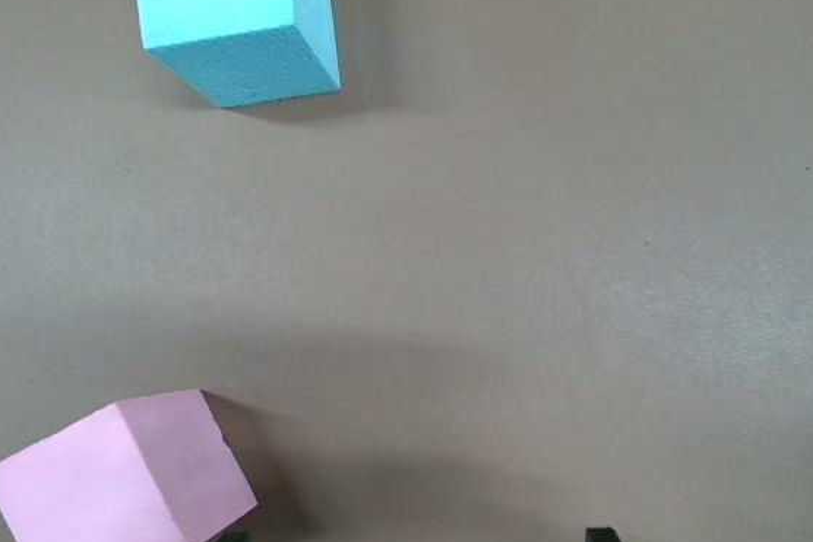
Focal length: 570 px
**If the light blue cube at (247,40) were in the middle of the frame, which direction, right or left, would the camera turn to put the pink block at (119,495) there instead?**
left

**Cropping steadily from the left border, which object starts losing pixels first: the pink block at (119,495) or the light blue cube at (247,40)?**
the pink block

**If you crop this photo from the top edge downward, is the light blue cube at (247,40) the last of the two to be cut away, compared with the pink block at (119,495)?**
no

